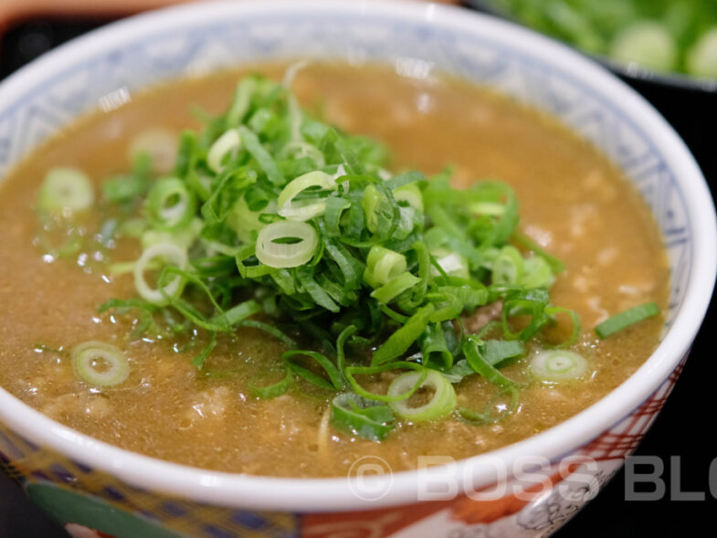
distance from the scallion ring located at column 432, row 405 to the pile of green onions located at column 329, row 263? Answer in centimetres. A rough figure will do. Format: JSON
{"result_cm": 3}

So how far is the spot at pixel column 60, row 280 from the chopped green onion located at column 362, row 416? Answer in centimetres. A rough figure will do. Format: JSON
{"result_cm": 7}

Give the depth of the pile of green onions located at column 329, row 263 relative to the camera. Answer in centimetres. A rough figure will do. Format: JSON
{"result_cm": 25}

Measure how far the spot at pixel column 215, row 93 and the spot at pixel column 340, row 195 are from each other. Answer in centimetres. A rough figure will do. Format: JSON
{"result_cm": 9}

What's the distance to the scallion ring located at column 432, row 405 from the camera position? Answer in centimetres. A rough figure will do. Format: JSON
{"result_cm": 24}

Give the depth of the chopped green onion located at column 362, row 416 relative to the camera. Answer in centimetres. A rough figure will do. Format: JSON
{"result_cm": 24}

